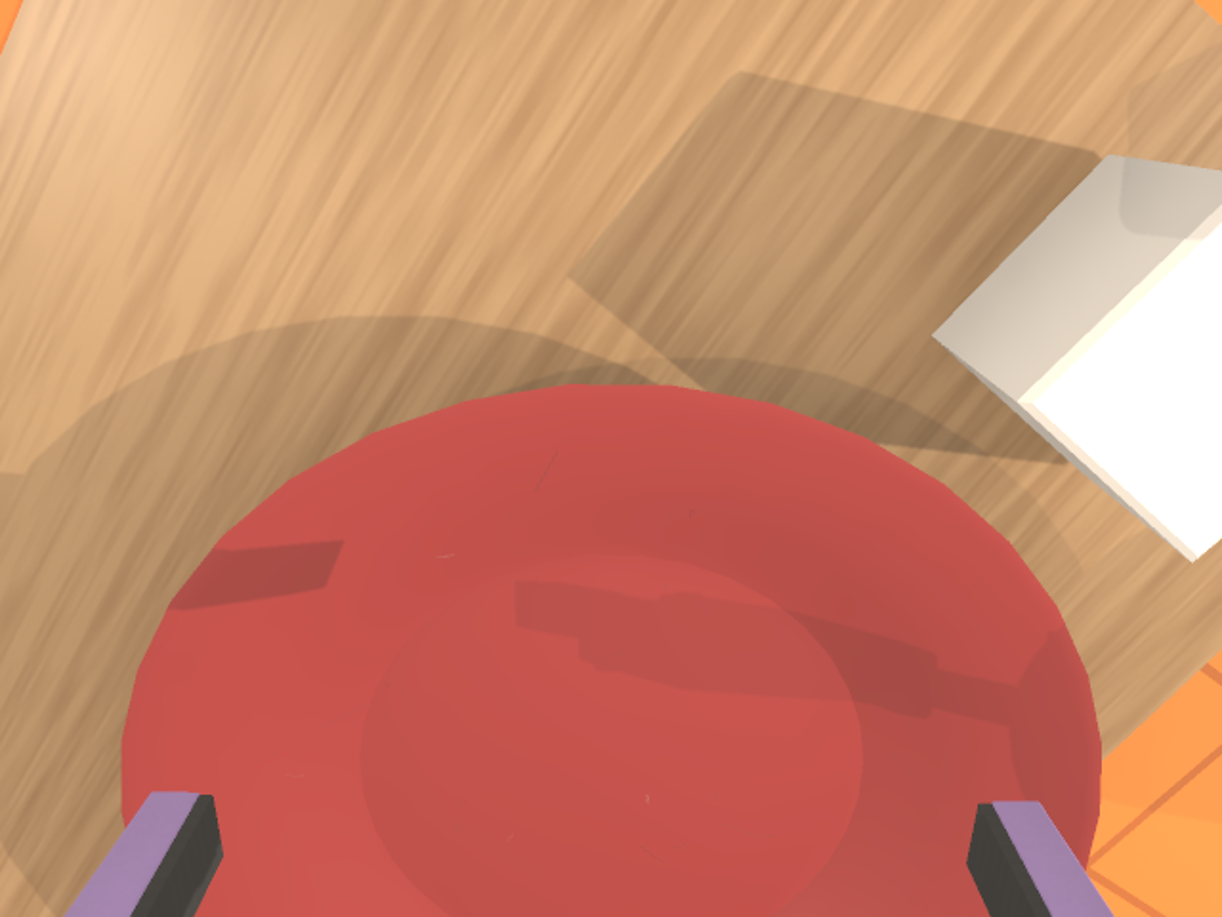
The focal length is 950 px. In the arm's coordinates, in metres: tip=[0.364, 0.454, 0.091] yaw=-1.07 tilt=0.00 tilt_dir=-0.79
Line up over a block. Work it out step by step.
Block: pixel (1117, 341)
Where the gripper would land: (599, 572)
Gap right in the picture ~ 0.072 m
Gap up in the picture ~ 0.059 m
Picture right, in the arm's axes = (cos(yaw), sin(yaw)) = (cos(-1.07), sin(-1.07)) = (0.480, -0.877)
Picture up, in the arm's axes = (-sin(yaw), cos(yaw)) = (0.877, 0.480)
Move = gap right * picture right + gap up * picture up = 0.072 * (0.480, -0.877) + 0.059 * (0.877, 0.480) = (0.086, -0.035) m
New position = tip + move = (0.364, 0.454) + (0.086, -0.035) = (0.450, 0.419) m
Distance to move = sqrt(0.086**2 + (-0.035)**2) = 0.093 m
Lined up before the move (within 0.02 m)? 0.093 >= 0.02, so no
